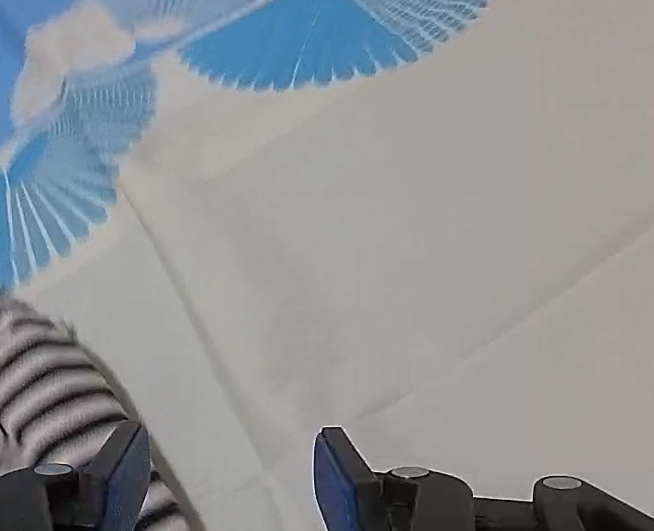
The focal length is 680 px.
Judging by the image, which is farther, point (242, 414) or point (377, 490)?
point (242, 414)

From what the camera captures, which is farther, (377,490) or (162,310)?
(162,310)

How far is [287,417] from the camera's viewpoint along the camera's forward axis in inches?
11.28

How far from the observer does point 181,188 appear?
395 mm

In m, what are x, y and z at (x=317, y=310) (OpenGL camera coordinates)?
(-0.004, -0.021, -0.318)

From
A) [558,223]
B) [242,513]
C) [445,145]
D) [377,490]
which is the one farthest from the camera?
[445,145]

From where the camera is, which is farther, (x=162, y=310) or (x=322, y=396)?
(x=162, y=310)

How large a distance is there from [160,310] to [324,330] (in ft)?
0.29

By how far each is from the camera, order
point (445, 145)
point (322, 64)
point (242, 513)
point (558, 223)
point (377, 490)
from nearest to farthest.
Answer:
point (377, 490) → point (242, 513) → point (558, 223) → point (445, 145) → point (322, 64)

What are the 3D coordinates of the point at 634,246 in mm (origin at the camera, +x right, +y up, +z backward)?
(142, 9, -295)

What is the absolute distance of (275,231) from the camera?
1.165ft

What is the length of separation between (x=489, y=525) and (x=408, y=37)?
39.3 cm

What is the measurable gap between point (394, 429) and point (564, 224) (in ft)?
0.42

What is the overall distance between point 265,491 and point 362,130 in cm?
21.1

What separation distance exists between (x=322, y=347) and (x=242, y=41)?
271 millimetres

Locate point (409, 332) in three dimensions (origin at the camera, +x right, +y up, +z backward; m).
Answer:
(0.036, -0.029, -0.300)

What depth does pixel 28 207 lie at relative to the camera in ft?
1.40

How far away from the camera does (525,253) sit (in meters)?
0.31

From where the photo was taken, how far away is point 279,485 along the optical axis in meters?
0.27

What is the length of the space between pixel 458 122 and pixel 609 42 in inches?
4.63

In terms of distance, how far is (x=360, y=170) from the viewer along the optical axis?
36.8cm

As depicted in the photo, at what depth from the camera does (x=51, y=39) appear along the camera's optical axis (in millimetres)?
572

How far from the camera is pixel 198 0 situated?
1.762ft
